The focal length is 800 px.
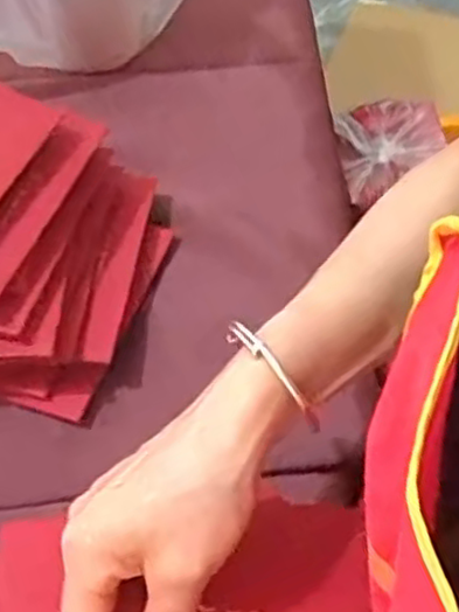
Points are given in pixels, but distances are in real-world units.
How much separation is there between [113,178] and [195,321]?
0.104m

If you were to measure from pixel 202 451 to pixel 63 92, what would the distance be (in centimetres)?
38.4

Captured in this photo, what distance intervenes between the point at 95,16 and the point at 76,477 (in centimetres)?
34.8

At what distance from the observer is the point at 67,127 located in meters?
0.472

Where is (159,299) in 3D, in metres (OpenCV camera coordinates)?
(-0.044, -0.004, 0.510)

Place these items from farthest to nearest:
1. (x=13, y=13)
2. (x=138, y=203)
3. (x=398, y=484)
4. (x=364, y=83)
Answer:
(x=364, y=83)
(x=13, y=13)
(x=138, y=203)
(x=398, y=484)

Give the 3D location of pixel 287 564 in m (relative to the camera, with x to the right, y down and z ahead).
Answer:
(0.027, 0.119, 0.373)

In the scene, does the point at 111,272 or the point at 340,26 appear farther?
the point at 340,26

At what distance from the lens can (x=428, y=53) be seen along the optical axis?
1866 mm

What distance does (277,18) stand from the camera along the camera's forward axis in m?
0.640

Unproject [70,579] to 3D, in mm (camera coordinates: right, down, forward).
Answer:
(-59, 101, 308)

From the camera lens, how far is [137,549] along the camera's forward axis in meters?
0.308

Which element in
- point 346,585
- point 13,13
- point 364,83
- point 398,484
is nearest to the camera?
point 398,484

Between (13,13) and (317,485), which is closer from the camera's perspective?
(317,485)

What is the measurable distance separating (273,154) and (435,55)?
4.751 ft

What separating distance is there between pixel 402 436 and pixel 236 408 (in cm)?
7.1

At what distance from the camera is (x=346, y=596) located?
370 millimetres

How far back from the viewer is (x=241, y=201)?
21.91 inches

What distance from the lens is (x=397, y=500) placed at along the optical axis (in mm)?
286

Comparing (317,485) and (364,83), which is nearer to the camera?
(317,485)

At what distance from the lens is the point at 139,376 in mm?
492

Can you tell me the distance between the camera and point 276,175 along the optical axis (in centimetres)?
56.6

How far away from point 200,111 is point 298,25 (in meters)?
0.122
